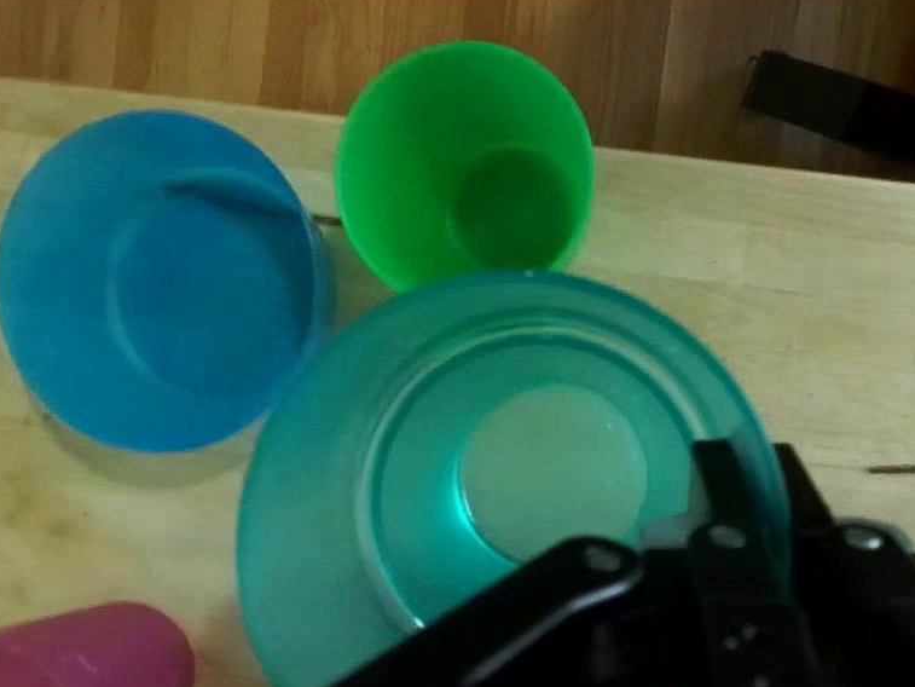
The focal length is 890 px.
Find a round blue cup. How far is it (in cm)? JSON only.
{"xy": [166, 292], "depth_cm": 35.4}
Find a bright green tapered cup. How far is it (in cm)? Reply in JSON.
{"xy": [467, 146], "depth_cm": 31.3}
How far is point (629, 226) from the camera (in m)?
0.335
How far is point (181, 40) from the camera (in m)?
1.272
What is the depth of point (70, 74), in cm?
129.5
